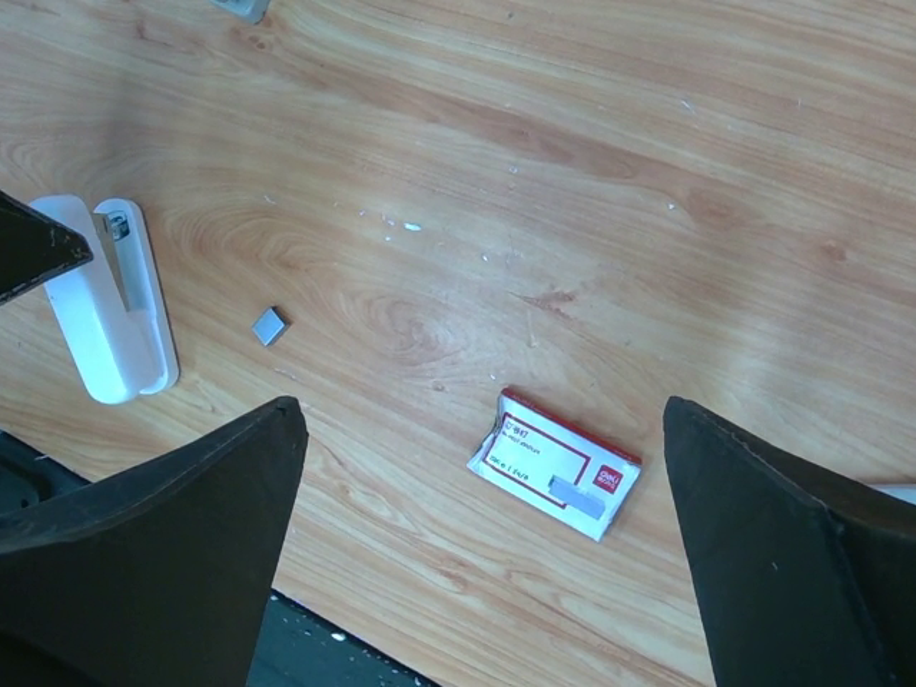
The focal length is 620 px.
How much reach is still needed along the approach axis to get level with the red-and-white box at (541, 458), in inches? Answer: 2.0 inches ahead.
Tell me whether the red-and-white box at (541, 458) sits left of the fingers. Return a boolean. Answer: False
